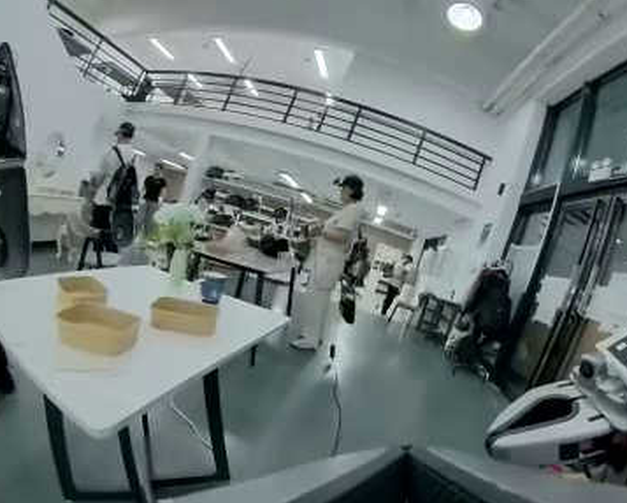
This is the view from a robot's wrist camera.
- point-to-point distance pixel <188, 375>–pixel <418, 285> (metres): 4.4
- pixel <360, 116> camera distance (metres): 4.5
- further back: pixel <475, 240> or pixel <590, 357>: pixel <475, 240>
